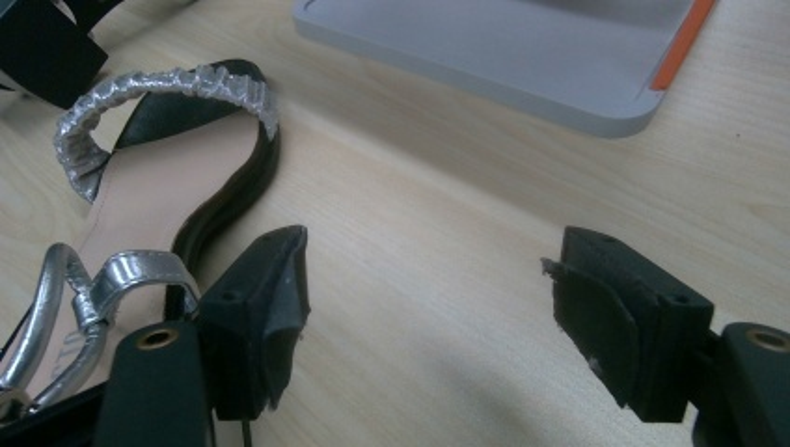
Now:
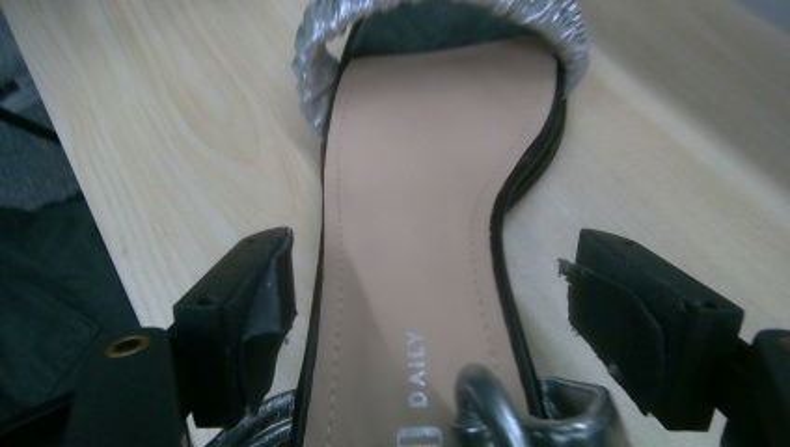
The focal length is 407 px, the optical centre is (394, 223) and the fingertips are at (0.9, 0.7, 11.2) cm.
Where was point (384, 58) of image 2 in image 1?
[143, 144]
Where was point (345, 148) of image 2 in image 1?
[107, 204]
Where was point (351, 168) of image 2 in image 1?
[108, 216]
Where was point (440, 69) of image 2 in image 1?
[184, 142]
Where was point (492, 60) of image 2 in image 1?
[219, 128]
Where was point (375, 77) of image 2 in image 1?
[134, 157]
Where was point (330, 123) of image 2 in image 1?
[98, 192]
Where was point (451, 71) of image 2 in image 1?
[192, 141]
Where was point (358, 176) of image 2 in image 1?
[113, 219]
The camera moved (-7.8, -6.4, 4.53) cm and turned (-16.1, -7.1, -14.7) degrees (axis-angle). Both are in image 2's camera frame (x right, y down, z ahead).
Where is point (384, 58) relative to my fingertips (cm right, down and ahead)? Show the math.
Same point in image 1: (143, 144)
Lens distortion: small
Without the rotation = (143, 144) rotated by (16.1, 7.1, 14.7) degrees = (227, -35)
Parallax in x = 227 - 384 = -157 px
Pixels from centre = 227 - 394 = -167 px
Depth = (focal length · move right - pixels from centre · move ahead) / parallax = (407 · (-7.8) - (-167) · 4.53) / (-157) = (-3174.6 - (-756.51)) / (-157) = -2418.09 / (-157) = 15.4 cm
Right of the camera = (x - centre x) · depth / focal length = (384 - 394) · 15.4 / 407 = -0.4 cm
Down from the camera = (y - centre y) · depth / focal length = (58 - 223) · 15.4 / 407 = -6.2 cm
From the fingertips = (right, down, depth) - fingertips = (-0.4, -6.2, 15.4) - (0.9, 0.7, 11.2) = (-1.3, -6.9, 4.2) cm
Between the fingers? no
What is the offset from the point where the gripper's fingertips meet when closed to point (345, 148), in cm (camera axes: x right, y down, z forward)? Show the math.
Same point in image 1: (107, 204)
Lens distortion: small
Without the rotation = (107, 204) rotated by (16.1, 7.1, 14.7) degrees = (186, 24)
Parallax in x = 186 - 345 = -159 px
Pixels from centre = 186 - 394 = -208 px
Depth = (focal length · move right - pixels from centre · move ahead) / parallax = (407 · (-7.8) - (-208) · 4.53) / (-159) = (-3174.6 - (-942.24)) / (-159) = -2232.36 / (-159) = 14.0 cm
Right of the camera = (x - centre x) · depth / focal length = (345 - 394) · 14.0 / 407 = -1.7 cm
Down from the camera = (y - centre y) · depth / focal length = (148 - 223) · 14.0 / 407 = -2.6 cm
From the fingertips = (right, down, depth) - fingertips = (-1.7, -2.6, 14.0) - (0.9, 0.7, 11.2) = (-2.6, -3.3, 2.8) cm
Between the fingers? no
